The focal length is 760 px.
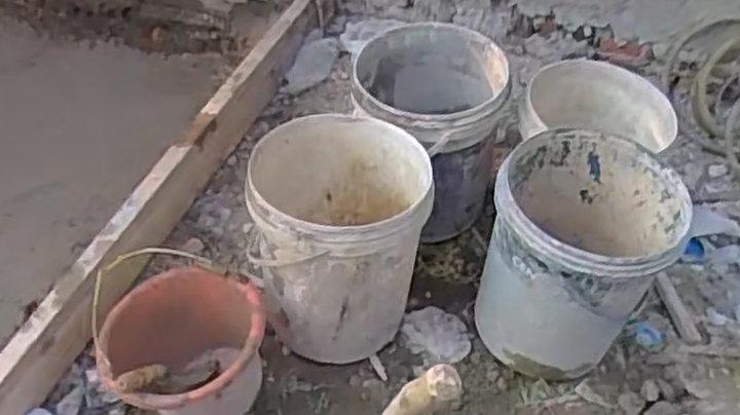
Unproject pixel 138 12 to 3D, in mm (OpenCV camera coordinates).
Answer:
(-836, -703, 2727)

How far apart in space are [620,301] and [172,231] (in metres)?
1.014

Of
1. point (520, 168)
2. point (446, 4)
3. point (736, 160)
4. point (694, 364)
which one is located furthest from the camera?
point (446, 4)

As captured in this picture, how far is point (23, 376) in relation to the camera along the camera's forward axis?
4.553 feet

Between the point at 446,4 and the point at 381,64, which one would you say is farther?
the point at 446,4

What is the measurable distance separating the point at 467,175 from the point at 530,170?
212mm

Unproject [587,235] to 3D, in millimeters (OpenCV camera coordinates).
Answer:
(417, 54, 1450)

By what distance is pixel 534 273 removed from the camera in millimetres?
1241

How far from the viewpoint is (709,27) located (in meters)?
1.933

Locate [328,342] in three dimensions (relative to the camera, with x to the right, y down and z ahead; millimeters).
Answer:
(-78, 253, 1417)

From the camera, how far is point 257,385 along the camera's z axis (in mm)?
1449

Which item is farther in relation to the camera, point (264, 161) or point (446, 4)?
point (446, 4)

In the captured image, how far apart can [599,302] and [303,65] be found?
3.980 feet

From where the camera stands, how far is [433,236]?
169.7cm

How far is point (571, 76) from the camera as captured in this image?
5.541 ft

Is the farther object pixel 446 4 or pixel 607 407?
pixel 446 4

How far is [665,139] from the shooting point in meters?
1.449

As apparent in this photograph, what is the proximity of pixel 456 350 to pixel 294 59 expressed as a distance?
1.030 m

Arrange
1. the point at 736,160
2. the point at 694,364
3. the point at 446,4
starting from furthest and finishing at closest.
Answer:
the point at 446,4
the point at 736,160
the point at 694,364

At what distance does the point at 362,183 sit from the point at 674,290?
0.716m

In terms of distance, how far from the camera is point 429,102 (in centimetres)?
164.8

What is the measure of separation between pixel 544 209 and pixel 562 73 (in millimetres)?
378

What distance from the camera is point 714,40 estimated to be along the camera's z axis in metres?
1.926
